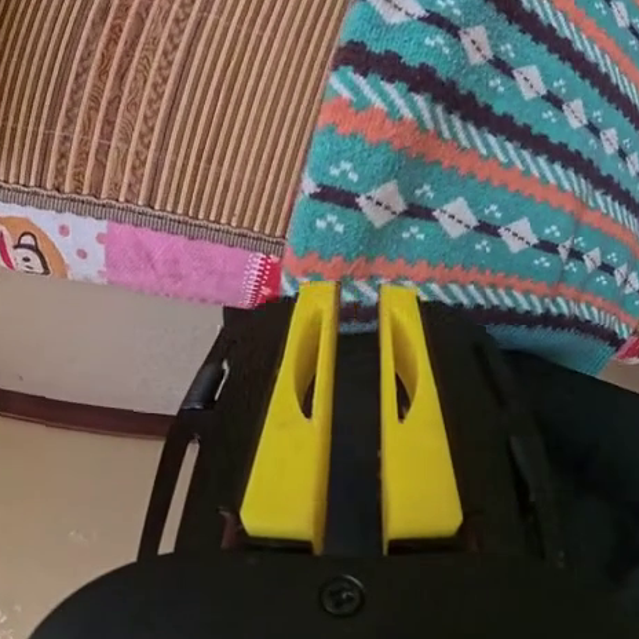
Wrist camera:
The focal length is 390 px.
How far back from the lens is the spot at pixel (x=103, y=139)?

20.9 centimeters

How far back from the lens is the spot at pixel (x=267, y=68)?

21.5 centimeters

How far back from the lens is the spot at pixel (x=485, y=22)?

21.1 centimeters

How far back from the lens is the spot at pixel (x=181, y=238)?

25.3 centimeters

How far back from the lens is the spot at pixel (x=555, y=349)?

39.3 centimeters

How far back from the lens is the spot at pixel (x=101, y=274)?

25.2 centimeters

